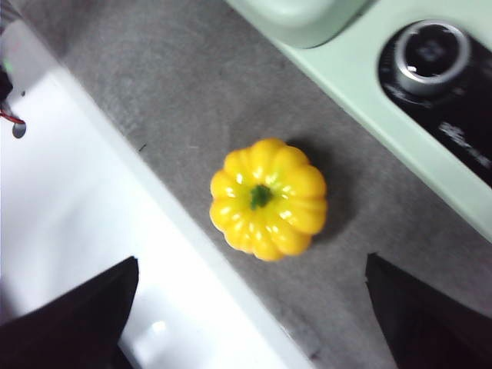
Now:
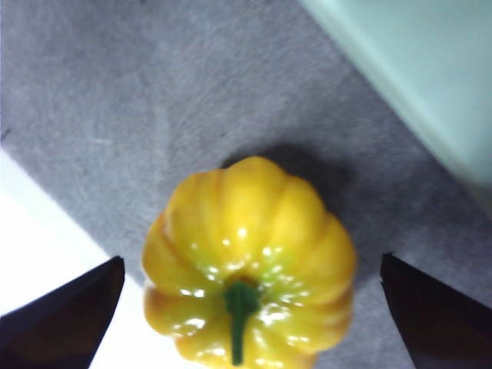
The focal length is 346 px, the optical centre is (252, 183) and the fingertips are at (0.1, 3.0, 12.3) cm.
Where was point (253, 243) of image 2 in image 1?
[263, 169]
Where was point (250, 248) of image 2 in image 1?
[262, 171]
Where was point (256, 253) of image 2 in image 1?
[265, 173]
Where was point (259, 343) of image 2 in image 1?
[267, 216]
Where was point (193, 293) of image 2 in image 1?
[234, 193]
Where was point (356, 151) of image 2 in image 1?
[333, 140]
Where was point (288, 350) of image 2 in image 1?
[282, 220]
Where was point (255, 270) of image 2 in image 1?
[264, 181]
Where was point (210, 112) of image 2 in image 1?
[252, 126]
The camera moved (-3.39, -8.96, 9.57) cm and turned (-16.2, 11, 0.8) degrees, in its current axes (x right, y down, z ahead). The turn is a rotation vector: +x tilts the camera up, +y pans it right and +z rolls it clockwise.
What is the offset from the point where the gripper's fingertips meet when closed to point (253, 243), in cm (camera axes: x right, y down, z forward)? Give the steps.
Match in image 1: (263, 169)
Lens distortion: small
With the camera's turn undone = (263, 169) rotated by (16.2, -11, -0.8) degrees = (193, 66)
Shift in y = 66 - 243 = -177 px
Pixels from centre = 66 - 183 = -117 px
Depth = (focal length × move down - pixels from centre × move ahead) / shift = (346 × (-8.96) - (-117) × 9.57) / (-177) = (-3100.16 - (-1119.69)) / (-177) = -1980.47 / (-177) = 11.2 cm
Right of the camera = (x - centre x) × depth / focal length = (253 - 252) × 11.2 / 346 = 0.0 cm
Down from the camera = (y - centre y) × depth / focal length = (243 - 183) × 11.2 / 346 = 1.9 cm
From the fingertips = (right, down, depth) - fingertips = (0.0, 1.9, 11.2) - (0.1, 3.0, 12.3) = (-0.1, -1.1, -1.1) cm
If I closed now, would that point be between the fingertips? maybe
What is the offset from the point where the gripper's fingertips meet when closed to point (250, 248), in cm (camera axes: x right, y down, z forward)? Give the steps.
Match in image 1: (262, 171)
Lens distortion: small
With the camera's turn undone = (262, 171) rotated by (16.2, -11, -0.8) degrees = (192, 68)
Shift in y = 68 - 248 = -180 px
Pixels from centre = 68 - 183 = -115 px
Depth = (focal length × move down - pixels from centre × move ahead) / shift = (346 × (-8.96) - (-115) × 9.57) / (-180) = (-3100.16 - (-1100.55)) / (-180) = -1999.61 / (-180) = 11.1 cm
Right of the camera = (x - centre x) × depth / focal length = (250 - 252) × 11.1 / 346 = -0.1 cm
Down from the camera = (y - centre y) × depth / focal length = (248 - 183) × 11.1 / 346 = 2.1 cm
From the fingertips = (right, down, depth) - fingertips = (-0.1, 2.1, 11.1) - (0.1, 3.0, 12.3) = (-0.2, -0.9, -1.2) cm
If I closed now, would that point be between the fingertips? maybe
